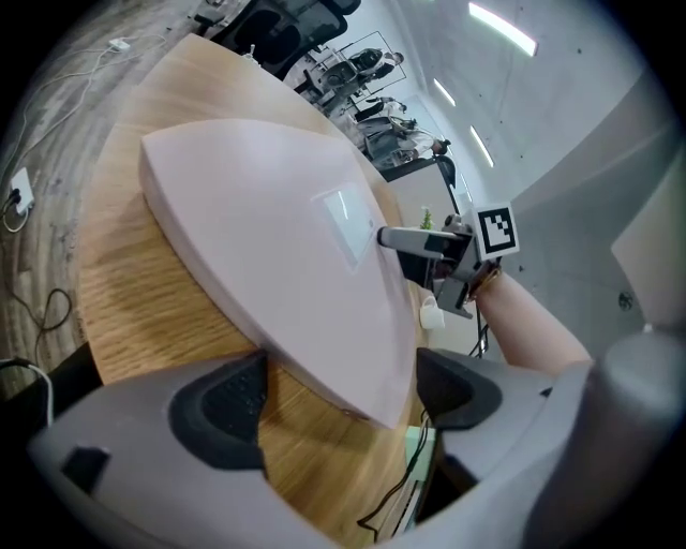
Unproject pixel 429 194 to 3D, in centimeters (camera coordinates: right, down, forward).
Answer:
(36.5, -32.3, 60.2)

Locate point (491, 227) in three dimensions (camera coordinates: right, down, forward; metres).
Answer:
(0.178, -0.052, 0.151)

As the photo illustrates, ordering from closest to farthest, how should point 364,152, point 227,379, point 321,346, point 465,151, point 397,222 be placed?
point 227,379
point 321,346
point 397,222
point 364,152
point 465,151

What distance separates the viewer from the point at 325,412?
0.392 ft

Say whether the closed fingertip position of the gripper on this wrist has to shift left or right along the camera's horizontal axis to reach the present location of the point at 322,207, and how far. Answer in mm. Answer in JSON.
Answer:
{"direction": "left", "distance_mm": 23}

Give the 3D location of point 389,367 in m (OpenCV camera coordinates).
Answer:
(0.051, 0.106, 0.158)

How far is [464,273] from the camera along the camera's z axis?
6.80 inches

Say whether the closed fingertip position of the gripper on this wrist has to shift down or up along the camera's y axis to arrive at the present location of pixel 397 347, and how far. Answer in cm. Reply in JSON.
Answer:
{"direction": "down", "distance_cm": 4.2}

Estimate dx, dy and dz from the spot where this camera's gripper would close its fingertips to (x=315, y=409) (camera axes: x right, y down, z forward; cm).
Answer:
(-3.2, 6.6, 0.3)

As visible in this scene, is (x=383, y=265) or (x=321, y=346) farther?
(x=383, y=265)

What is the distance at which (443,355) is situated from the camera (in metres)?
0.08

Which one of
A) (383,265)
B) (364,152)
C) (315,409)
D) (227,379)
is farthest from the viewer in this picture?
(364,152)

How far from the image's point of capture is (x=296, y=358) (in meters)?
0.08

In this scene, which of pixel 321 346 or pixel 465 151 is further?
pixel 465 151

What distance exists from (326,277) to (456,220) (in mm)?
217

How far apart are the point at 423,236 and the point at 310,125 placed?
0.815ft

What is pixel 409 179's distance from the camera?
24.99 inches

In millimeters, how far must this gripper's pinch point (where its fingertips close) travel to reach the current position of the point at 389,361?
81

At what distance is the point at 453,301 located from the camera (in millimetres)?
196

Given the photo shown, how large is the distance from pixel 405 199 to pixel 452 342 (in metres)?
0.68

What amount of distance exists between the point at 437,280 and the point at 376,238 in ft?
0.34

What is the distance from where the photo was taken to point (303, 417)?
10.1 centimetres

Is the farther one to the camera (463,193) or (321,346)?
(463,193)

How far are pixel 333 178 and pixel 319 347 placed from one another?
0.458ft

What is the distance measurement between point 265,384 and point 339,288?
3.24 inches

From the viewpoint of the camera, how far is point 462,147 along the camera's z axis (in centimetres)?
314.3

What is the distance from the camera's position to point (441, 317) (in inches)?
20.72
